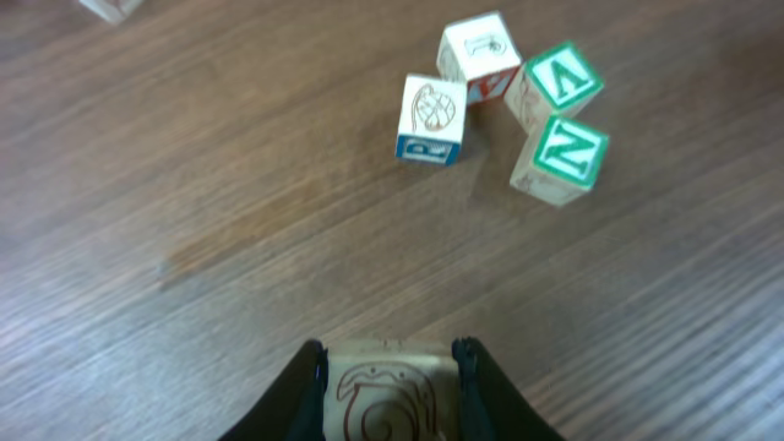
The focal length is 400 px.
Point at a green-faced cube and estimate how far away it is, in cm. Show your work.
Position in the image: (559, 163)
Opposite edges: (544, 199), (576, 122)
Apparent span = √((576 − 544)² + (199 − 122)²) = 83 px
Actual span ≈ 3.9 cm
Distance from the camera = focal length × actual span / apparent span = 400 × 3.9 / 83 = 18.8 cm
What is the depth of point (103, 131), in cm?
20.6
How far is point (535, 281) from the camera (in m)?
0.197
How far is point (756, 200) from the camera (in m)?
0.210
